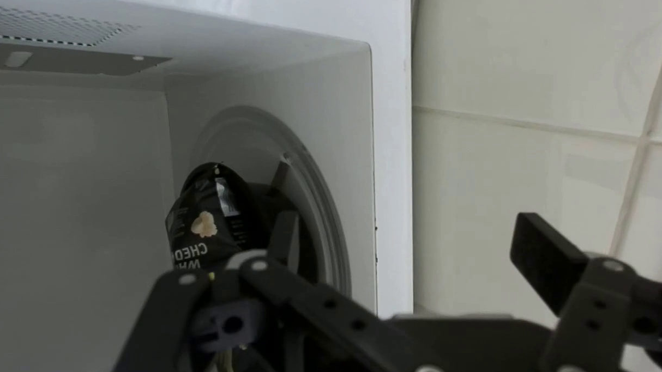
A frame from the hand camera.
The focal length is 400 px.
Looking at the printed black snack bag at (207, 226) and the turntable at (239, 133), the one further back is the turntable.
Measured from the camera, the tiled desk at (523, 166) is 0.252 m away.
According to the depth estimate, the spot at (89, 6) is 0.168 m from the camera.
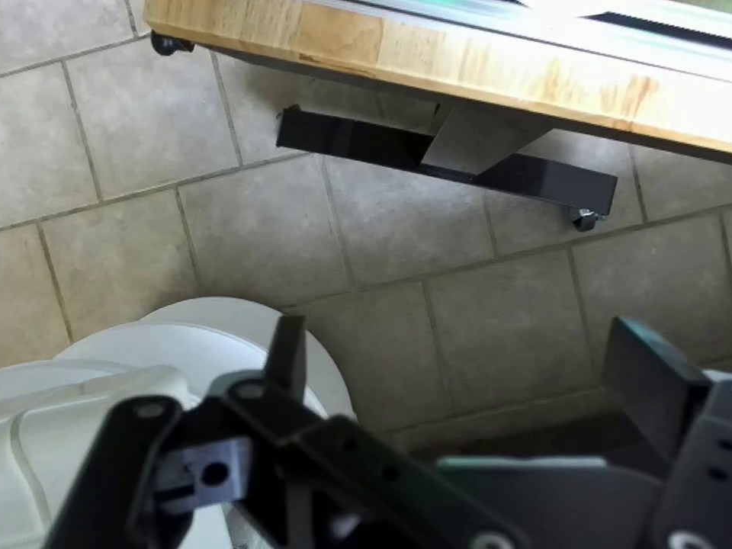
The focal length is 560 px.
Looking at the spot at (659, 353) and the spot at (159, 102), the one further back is the spot at (159, 102).
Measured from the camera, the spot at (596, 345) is 1.078 m away.
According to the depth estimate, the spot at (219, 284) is 1.100 m from the camera.
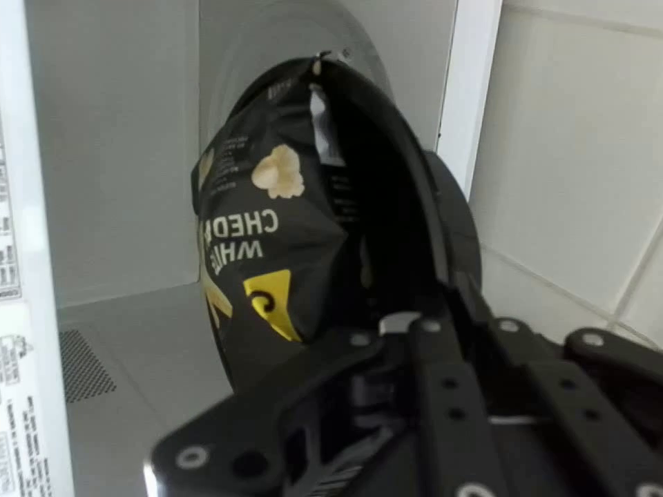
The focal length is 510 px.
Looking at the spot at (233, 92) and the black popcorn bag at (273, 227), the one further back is the spot at (233, 92).
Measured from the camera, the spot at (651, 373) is 0.105 m away.
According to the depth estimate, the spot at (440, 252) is 0.148 m from the camera.
